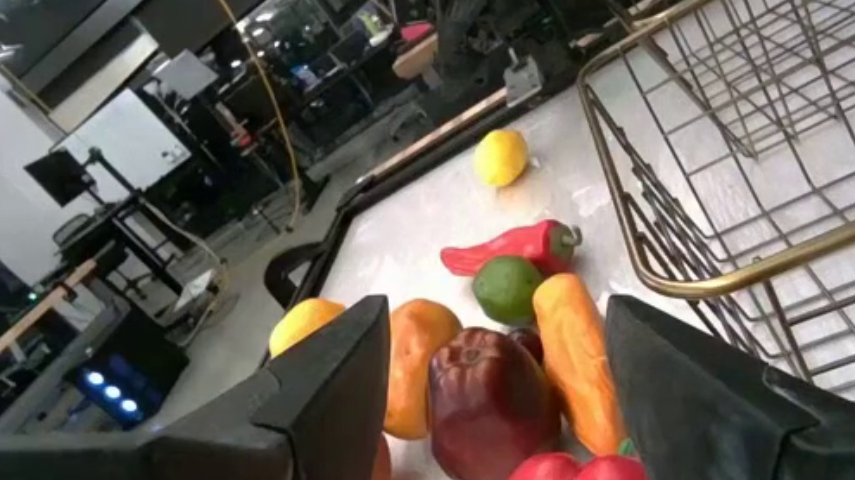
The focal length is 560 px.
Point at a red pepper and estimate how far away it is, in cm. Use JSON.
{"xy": [546, 240], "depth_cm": 38.3}
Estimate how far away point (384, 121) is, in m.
4.684
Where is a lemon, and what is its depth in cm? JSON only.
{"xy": [500, 151], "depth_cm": 55.9}
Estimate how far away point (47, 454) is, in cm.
3.5
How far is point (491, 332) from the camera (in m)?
0.266
